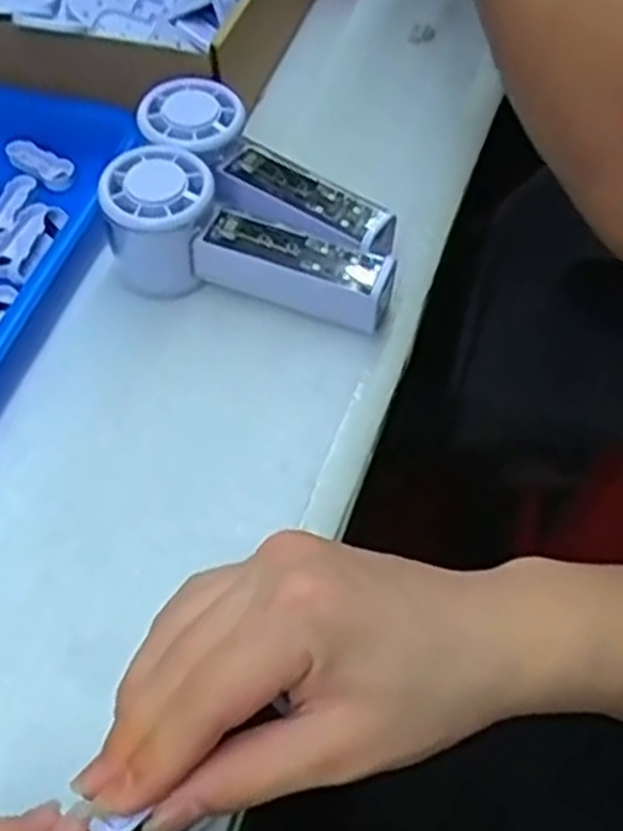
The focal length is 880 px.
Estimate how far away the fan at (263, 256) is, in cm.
45.5
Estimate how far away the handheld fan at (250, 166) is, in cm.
48.2
